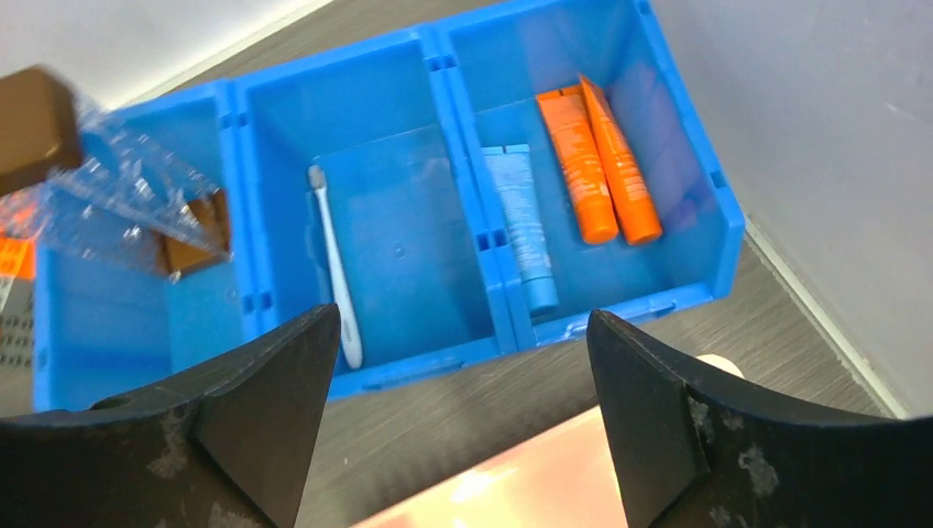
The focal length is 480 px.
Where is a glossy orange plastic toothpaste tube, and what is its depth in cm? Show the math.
Pixel: (561, 105)
Endpoints: (564, 170), (600, 160)
Apparent span = √((600 - 564)² + (170 - 160)²) = 37 px
Real span ≈ 3.0 cm
Depth = focal length · real span / apparent span = 480 · 3.0 / 37 = 38.9 cm
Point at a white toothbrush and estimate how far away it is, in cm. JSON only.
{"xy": [351, 341], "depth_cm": 38.9}
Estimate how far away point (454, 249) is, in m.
0.409
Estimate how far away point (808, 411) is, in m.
0.070
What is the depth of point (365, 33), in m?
0.490
